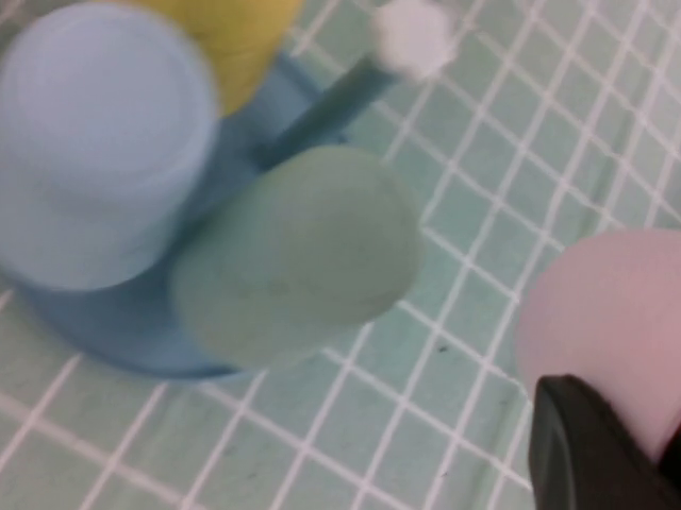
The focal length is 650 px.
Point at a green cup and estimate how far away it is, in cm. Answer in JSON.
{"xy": [293, 256], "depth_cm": 19.3}
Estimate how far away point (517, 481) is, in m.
0.377
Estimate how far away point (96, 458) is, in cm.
28.5
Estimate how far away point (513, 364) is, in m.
0.390
